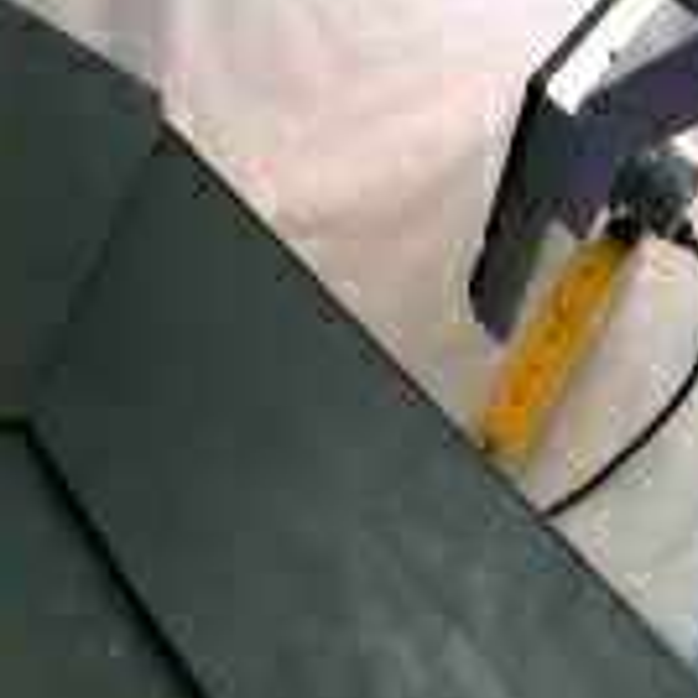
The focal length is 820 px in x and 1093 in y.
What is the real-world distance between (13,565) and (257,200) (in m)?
0.332

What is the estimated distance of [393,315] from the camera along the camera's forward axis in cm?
63.0

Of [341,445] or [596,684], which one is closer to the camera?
[596,684]

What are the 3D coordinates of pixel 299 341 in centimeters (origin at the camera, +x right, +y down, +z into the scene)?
(-3.4, -0.4, 54.3)

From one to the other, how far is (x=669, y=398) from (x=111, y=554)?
1.213 ft

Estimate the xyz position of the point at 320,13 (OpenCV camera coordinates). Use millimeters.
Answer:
(-25, -221, 702)

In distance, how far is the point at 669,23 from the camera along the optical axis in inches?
4.15

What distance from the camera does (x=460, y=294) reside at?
0.611 meters

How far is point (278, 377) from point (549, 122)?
1.389 feet

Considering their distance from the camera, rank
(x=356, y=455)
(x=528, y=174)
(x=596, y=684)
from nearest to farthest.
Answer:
(x=528, y=174), (x=596, y=684), (x=356, y=455)

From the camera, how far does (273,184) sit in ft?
2.215

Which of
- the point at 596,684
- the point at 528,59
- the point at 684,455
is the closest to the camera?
the point at 596,684

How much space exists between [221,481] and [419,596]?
0.123 metres

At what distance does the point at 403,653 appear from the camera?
45.2 cm

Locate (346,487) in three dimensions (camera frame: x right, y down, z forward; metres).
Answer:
(-0.003, 0.061, 0.496)

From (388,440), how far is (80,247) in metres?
0.227

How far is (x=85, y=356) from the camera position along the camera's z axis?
0.518 m

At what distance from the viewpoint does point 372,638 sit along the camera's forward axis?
1.490 feet

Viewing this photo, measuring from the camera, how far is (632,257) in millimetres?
551

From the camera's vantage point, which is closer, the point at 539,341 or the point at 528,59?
the point at 539,341

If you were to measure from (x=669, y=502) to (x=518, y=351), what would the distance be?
11.9 cm

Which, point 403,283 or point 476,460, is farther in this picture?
point 403,283

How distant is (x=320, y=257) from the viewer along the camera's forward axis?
65.1 centimetres
